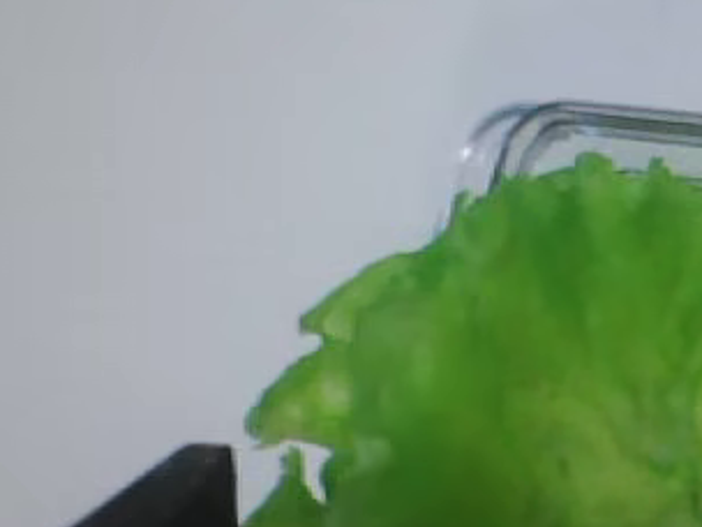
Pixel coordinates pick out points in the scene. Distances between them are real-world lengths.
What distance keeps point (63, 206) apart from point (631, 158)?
0.216 meters

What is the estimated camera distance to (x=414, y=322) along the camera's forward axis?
148 millimetres

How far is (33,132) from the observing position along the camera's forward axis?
0.361 m

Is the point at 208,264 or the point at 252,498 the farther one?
the point at 208,264

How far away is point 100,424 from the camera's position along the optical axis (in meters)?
0.304

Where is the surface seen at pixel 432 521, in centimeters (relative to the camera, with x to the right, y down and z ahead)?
(1.1, 3.3, 14.5)

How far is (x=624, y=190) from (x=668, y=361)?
0.087 ft

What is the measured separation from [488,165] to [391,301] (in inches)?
1.25

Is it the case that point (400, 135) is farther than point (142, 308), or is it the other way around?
point (142, 308)

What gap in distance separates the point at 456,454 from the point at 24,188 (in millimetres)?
239

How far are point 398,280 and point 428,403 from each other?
0.017m

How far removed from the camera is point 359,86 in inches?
11.30

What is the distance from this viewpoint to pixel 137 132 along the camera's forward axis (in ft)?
1.089

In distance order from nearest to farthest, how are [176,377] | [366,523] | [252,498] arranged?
1. [366,523]
2. [252,498]
3. [176,377]

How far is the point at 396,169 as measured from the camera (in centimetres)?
27.1

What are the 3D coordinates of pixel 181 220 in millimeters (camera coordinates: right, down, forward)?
(-45, -11, 310)

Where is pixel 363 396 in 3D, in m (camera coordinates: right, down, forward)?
(0.002, 0.017, 0.145)

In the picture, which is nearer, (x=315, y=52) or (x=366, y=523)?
(x=366, y=523)

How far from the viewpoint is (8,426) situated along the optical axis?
326 millimetres

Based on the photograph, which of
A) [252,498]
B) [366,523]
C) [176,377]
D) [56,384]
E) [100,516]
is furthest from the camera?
[56,384]

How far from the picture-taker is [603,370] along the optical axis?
15.8 cm

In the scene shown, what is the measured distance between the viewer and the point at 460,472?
148 millimetres

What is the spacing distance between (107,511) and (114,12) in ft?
0.902
